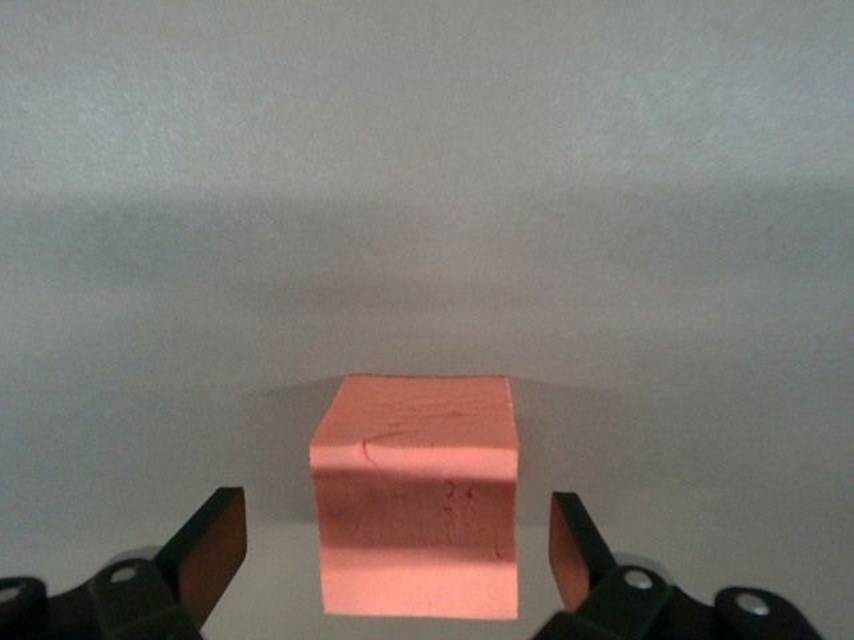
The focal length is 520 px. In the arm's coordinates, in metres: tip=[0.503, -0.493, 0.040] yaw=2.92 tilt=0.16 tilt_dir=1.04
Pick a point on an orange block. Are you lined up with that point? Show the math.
Orange block: pixel (415, 514)
Spot straight below the gripper: (398, 521)
Error right in the image ≈ 0.007 m
Error up in the image ≈ 0.012 m
Image right, in the arm's axes = (cos(yaw), sin(yaw)) = (cos(2.92), sin(2.92)) = (-0.976, 0.220)
Image up, in the arm's axes = (-sin(yaw), cos(yaw)) = (-0.220, -0.976)
Move = error right × image right + error up × image up = 0.007 × (-0.976, 0.220) + 0.012 × (-0.220, -0.976) = (-0.009, -0.010) m
Goal = tip + move = (0.503, -0.493) + (-0.009, -0.010) = (0.494, -0.503) m
Distance to move = √((-0.009)² + (-0.010)²) = 0.013 m
Lined up (within 0.02 m)? 0.013 < 0.02, so yes
